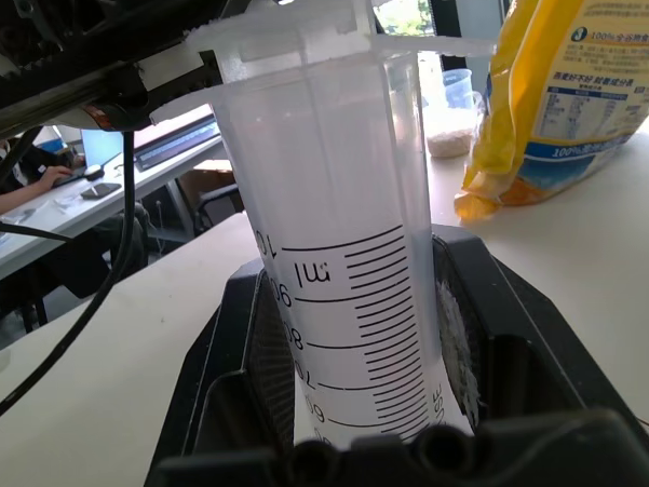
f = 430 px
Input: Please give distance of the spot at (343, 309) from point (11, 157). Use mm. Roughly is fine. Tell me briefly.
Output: 163 mm
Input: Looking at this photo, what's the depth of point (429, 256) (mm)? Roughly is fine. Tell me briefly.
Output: 79 mm.
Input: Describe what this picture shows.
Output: A black gripper is around a translucent measuring cylinder that appears upside down, with a yellow bag on the white table behind it and a person at a desk in the background.
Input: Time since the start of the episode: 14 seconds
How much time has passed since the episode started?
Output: 14 seconds
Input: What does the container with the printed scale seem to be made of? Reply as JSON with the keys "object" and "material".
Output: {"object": "measuring container", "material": "plastic"}
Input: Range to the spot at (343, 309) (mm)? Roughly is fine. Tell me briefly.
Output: Looks like 74 mm.
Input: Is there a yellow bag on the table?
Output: Yes, there is.
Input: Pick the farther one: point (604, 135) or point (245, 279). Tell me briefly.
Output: Probably point (604, 135).
